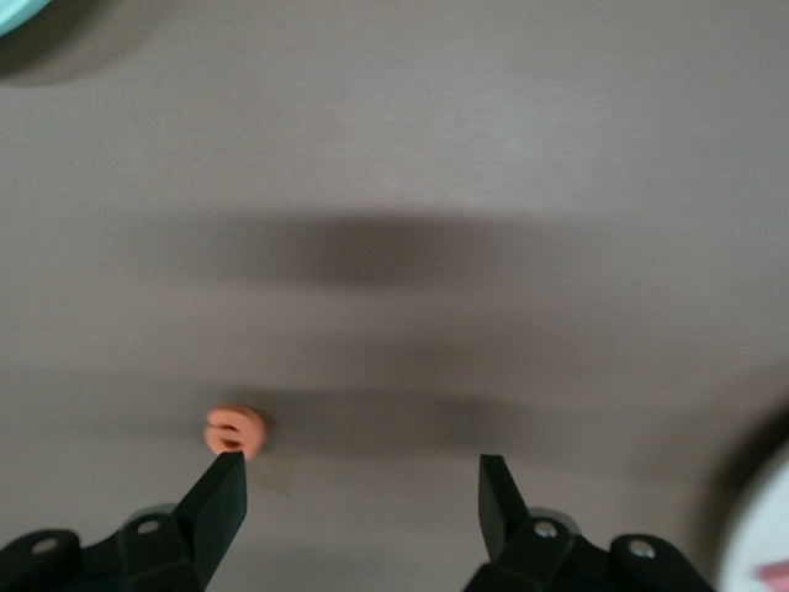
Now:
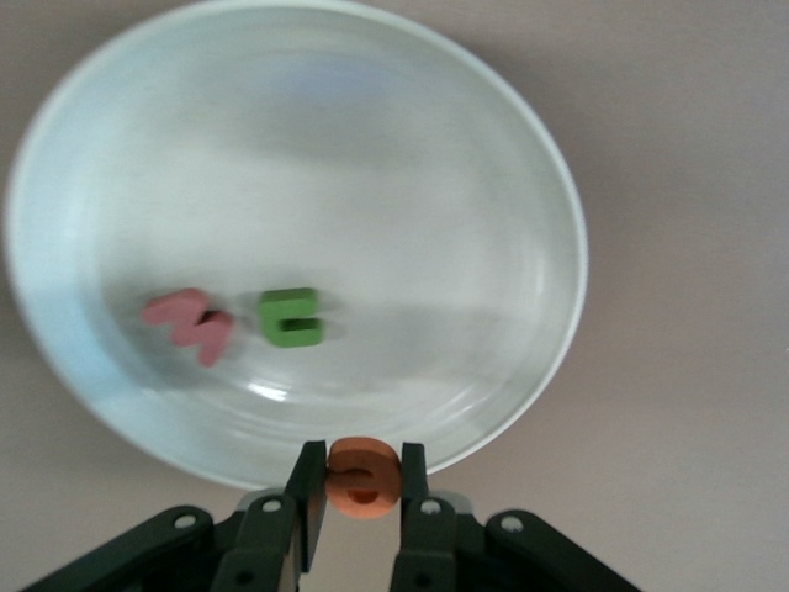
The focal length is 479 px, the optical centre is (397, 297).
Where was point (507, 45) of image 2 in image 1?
out of view
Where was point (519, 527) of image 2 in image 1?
on the gripper
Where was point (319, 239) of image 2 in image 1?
out of view
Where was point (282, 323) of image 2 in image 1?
out of view
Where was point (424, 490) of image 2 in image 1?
on the gripper
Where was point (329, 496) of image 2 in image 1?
on the gripper
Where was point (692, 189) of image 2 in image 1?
out of view
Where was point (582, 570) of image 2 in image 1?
on the gripper
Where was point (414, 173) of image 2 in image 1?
out of view
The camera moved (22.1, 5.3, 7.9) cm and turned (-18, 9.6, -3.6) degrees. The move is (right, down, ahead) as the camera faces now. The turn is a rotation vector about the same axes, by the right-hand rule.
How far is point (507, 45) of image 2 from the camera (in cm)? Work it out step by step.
In image 1: out of view, so can't triangulate
Estimated depth ~ 15.5 cm
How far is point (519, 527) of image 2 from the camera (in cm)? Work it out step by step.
In image 1: it moves with the camera, so can't triangulate
Estimated depth ~ 10.7 cm
